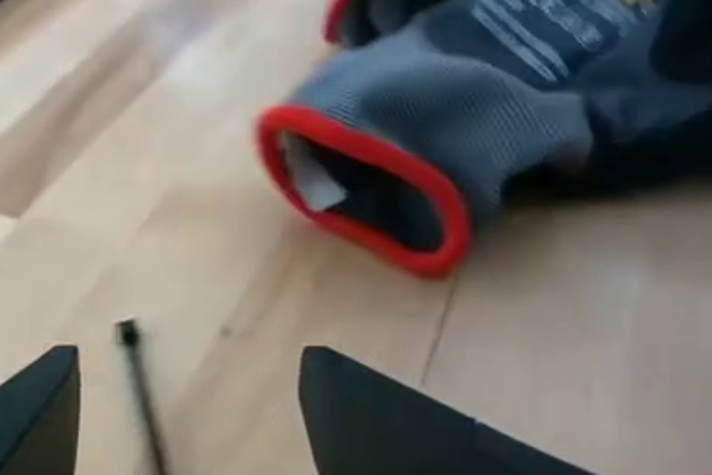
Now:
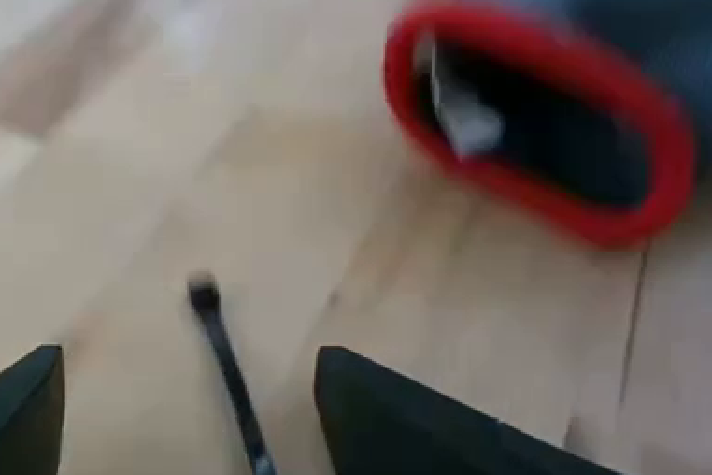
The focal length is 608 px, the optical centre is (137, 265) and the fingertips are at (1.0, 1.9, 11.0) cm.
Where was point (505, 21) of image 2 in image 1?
[322, 125]
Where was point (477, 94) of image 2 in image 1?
[325, 171]
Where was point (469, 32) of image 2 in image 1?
[303, 131]
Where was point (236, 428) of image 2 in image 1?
[147, 441]
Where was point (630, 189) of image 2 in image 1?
[434, 233]
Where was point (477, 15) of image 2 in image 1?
[304, 120]
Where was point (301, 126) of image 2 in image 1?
[214, 194]
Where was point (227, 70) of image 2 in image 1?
[160, 149]
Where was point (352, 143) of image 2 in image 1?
[251, 207]
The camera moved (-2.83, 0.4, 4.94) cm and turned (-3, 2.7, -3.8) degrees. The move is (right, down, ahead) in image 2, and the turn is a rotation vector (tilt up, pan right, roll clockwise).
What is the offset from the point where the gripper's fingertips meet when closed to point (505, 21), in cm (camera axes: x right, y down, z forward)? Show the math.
Same point in image 1: (322, 125)
Lens distortion: small
With the camera's turn undone = (322, 125) rotated by (3, -2.7, 3.8) degrees = (303, 105)
Disparity in x = 303 − 505 = -202 px
Pixels from centre = 303 − 137 = 166 px
Depth = (focal length × move right − pixels from centre × move ahead) / disparity = (608 × (-2.83) − 166 × 4.94) / (-202) = (-1720.64 − 820.04) / (-202) = -2540.68 / (-202) = 12.6 cm
Right of the camera = (x − centre x) × depth / focal length = (505 − 137) × 12.6 / 608 = 7.6 cm
Down from the camera = (y − centre y) × depth / focal length = (21 − 265) × 12.6 / 608 = -5.1 cm
Offset = (right, down, depth) − fingertips = (7.6, -5.1, 12.6) − (1.0, 1.9, 11.0) = (6.6, -7.0, 1.6) cm
Between the fingers? no
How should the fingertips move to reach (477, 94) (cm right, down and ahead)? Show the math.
Same point in image 1: (325, 171)
Lens distortion: small
With the camera's turn undone = (325, 171) rotated by (3, -2.7, 3.8) degrees = (302, 151)
Disparity in x = 302 − 477 = -175 px
Pixels from centre = 302 − 137 = 165 px
Depth = (focal length × move right − pixels from centre × move ahead) / disparity = (608 × (-2.83) − 165 × 4.94) / (-175) = (-1720.64 − 815.1) / (-175) = -2535.74 / (-175) = 14.5 cm
Right of the camera = (x − centre x) × depth / focal length = (477 − 137) × 14.5 / 608 = 8.1 cm
Down from the camera = (y − centre y) × depth / focal length = (94 − 265) × 14.5 / 608 = -4.1 cm
Offset = (right, down, depth) − fingertips = (8.1, -4.1, 14.5) − (1.0, 1.9, 11.0) = (7.1, -6.0, 3.5) cm
Between the fingers? no
